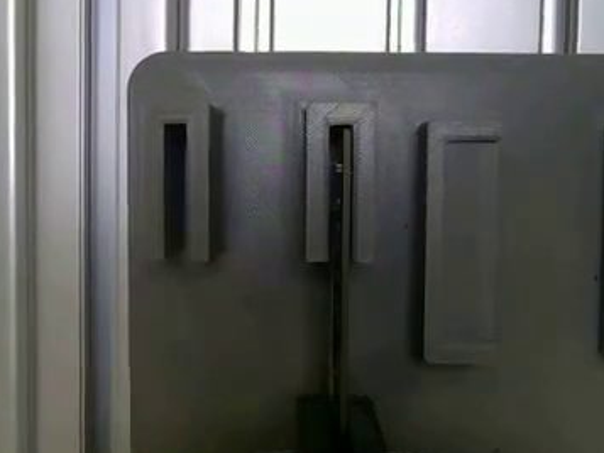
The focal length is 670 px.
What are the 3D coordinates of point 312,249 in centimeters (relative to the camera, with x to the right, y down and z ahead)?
(0.2, 0.5, 15.1)

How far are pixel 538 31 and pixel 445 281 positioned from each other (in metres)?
0.070

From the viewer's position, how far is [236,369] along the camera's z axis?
16.8 cm

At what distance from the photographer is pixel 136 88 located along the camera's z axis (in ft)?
0.532

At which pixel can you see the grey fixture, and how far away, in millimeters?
[540, 408], 170 millimeters

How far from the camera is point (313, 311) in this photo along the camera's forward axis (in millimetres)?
167

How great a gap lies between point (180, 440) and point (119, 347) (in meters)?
0.029

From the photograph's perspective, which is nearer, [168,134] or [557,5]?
[168,134]

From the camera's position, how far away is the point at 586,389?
170mm

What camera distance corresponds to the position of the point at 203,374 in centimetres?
16.8

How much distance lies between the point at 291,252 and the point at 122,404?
0.061 meters

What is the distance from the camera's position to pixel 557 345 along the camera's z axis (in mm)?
169

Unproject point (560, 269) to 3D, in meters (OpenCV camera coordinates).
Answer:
(0.064, 0.011, 0.167)

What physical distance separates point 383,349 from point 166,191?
6.7cm

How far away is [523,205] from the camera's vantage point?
16.6 cm

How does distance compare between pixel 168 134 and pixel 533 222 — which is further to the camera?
pixel 533 222

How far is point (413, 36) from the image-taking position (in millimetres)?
172
